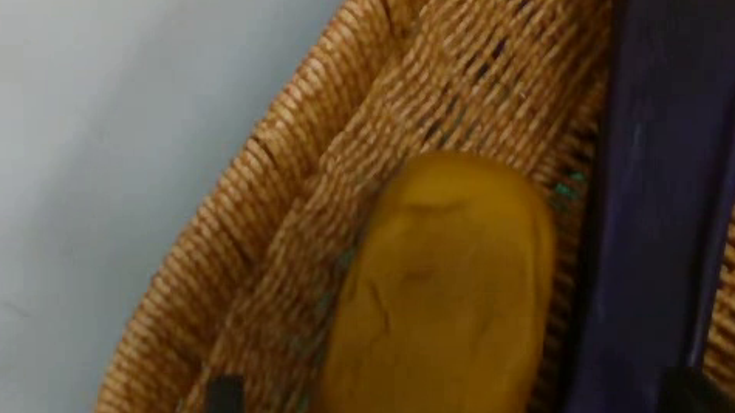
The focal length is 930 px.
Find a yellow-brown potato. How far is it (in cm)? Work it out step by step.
Location: (434, 337)
Endpoints: (332, 323), (536, 375)
Size in pixels = √((536 - 332)² + (375 - 323)²) = 211 px
Real size ≈ 4.7 cm
Depth = focal length × real size / size in pixels = 930 × 4.7 / 211 = 20.7 cm
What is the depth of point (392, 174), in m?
0.25
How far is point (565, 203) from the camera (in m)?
0.26
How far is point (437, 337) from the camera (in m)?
0.21
